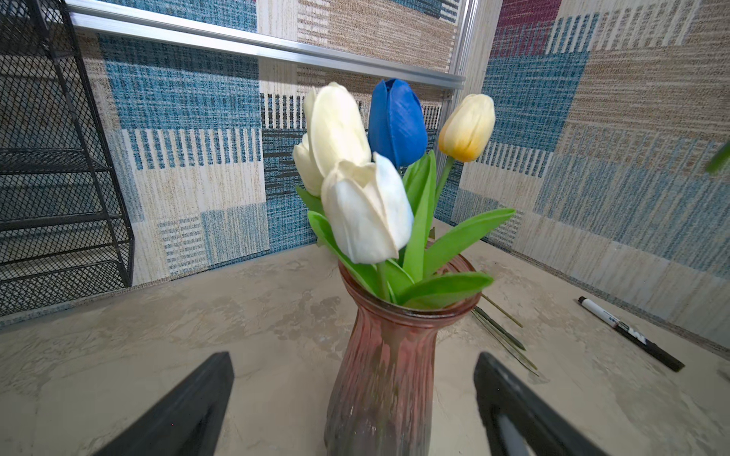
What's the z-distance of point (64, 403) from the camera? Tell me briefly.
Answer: The depth of point (64, 403) is 27.6 cm.
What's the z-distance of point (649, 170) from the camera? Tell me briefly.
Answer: The depth of point (649, 170) is 48.2 cm.
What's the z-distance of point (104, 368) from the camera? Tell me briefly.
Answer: The depth of point (104, 368) is 31.3 cm.
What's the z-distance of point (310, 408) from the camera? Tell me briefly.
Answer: The depth of point (310, 408) is 29.5 cm.
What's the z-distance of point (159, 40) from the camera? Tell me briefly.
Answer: The depth of point (159, 40) is 34.3 cm.
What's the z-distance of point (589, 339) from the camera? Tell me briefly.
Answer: The depth of point (589, 339) is 42.7 cm.
